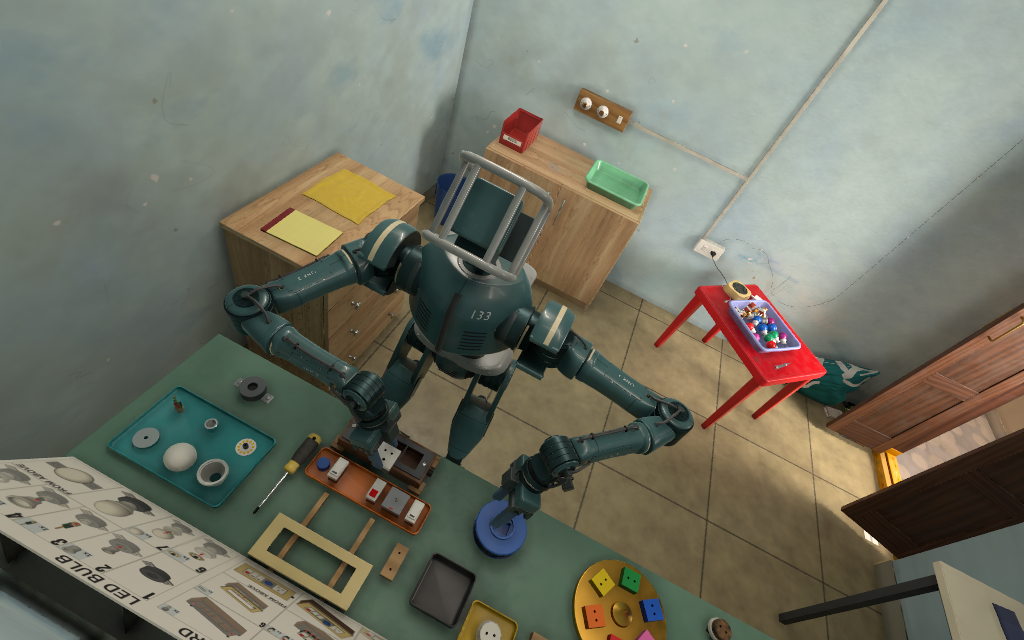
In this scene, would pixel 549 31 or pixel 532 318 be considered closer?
pixel 532 318

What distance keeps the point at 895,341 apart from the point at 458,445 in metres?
2.72

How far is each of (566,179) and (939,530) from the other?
2429 millimetres

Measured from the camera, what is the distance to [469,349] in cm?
107.8

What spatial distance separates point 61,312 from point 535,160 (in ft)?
6.62

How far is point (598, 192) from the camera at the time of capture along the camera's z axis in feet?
8.02

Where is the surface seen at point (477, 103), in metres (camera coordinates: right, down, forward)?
(-0.205, -1.286, 2.742)

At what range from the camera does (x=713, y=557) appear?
2095 millimetres

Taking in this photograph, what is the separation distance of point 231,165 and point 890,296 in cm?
318.2

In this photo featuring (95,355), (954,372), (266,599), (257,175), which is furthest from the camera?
(954,372)

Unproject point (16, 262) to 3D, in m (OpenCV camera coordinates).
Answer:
(-1.099, -0.128, 1.024)

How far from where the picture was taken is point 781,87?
7.032ft

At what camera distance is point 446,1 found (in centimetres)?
216.0

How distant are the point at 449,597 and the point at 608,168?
89.43 inches

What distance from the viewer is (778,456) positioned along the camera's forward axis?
259.7 cm

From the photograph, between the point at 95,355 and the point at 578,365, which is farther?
the point at 95,355

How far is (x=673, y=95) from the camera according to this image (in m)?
2.33

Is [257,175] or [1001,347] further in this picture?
[1001,347]

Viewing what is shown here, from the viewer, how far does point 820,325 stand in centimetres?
280.4

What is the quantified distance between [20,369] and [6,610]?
0.94 m

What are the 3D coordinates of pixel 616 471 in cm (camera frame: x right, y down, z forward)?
(50.6, 73.4, 223.7)

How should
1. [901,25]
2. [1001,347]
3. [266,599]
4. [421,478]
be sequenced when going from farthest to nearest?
[1001,347] → [901,25] → [421,478] → [266,599]

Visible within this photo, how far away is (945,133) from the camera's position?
2.03 m
